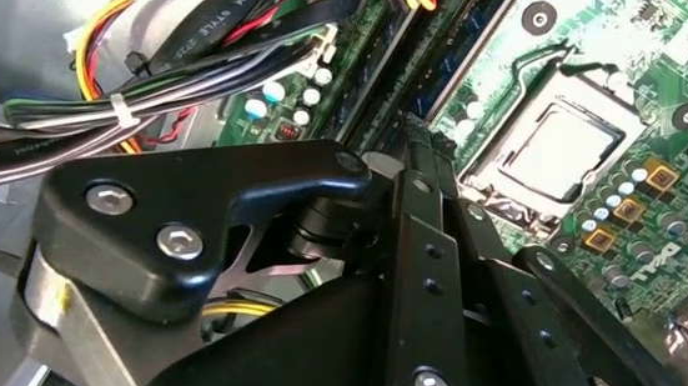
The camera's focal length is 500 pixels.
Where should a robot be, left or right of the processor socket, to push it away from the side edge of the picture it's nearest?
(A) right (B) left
(A) right
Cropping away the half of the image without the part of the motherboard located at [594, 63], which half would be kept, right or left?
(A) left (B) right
(B) right
